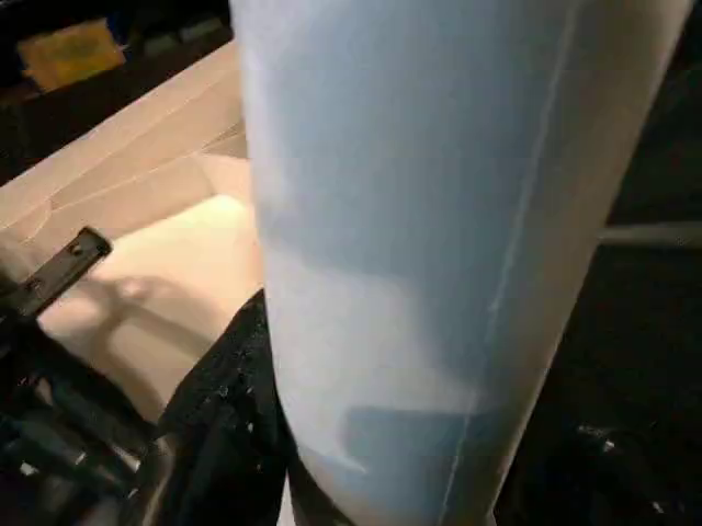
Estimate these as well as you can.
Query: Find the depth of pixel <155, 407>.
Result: 230 millimeters.
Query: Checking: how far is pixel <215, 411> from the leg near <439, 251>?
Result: 40 millimeters.
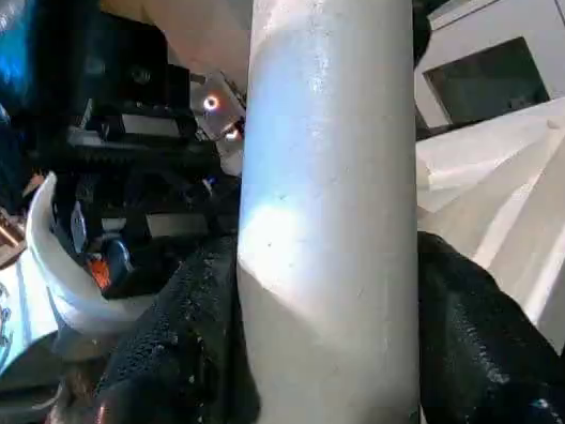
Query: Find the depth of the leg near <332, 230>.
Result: 79 millimeters.
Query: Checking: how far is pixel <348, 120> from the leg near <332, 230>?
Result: 23 millimeters.
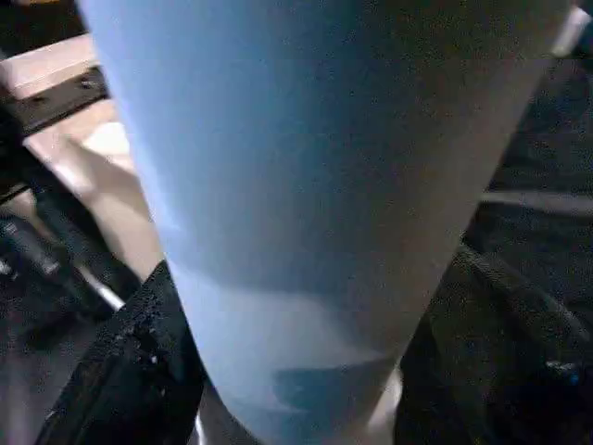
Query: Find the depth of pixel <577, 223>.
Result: 275 millimeters.
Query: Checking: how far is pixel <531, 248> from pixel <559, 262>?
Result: 18 millimeters.
